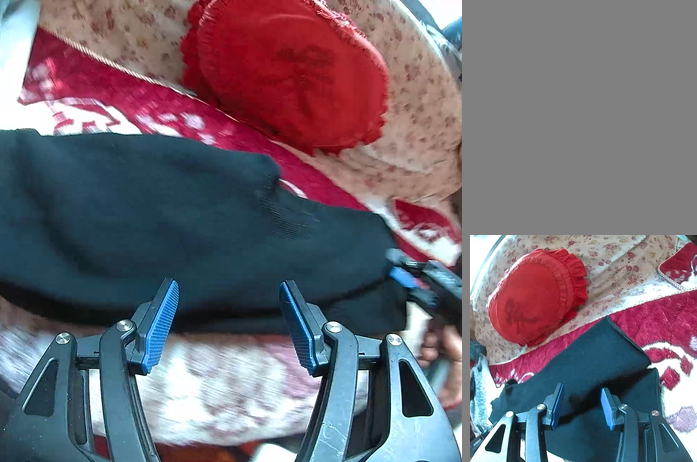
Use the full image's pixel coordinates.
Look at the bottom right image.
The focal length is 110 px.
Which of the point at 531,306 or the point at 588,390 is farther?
the point at 531,306

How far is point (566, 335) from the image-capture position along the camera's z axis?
241 millimetres

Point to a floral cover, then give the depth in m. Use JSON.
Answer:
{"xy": [614, 270], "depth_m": 0.261}

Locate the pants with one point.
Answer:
(596, 361)

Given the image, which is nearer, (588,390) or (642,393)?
(642,393)

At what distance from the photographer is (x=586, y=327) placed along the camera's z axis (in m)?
0.214

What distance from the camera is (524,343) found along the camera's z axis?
402mm

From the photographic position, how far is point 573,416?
121mm

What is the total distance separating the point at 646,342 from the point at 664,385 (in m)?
0.060

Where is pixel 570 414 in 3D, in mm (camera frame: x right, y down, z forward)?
(-17, 86, 123)

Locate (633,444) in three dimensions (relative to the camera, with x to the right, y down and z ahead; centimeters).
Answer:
(2.9, 5.3, 3.7)

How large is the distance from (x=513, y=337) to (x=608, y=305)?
1.192 ft

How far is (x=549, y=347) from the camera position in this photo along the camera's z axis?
25.8 cm

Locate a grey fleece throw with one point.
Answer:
(479, 392)

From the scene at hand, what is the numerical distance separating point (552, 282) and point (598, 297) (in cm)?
15.3

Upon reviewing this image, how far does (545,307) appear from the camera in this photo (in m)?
0.286

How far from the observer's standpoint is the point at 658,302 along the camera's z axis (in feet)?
0.454

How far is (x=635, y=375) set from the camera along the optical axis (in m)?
0.106

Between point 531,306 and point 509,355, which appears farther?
point 509,355
